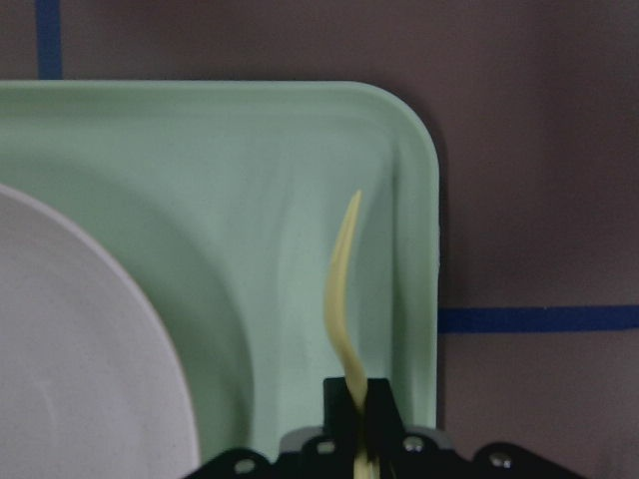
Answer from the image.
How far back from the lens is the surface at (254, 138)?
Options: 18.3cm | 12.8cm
18.3cm
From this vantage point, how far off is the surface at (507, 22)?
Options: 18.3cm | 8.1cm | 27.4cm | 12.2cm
18.3cm
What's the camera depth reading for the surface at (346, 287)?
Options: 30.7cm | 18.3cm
18.3cm
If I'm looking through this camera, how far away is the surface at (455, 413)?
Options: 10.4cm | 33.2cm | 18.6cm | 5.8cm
18.6cm
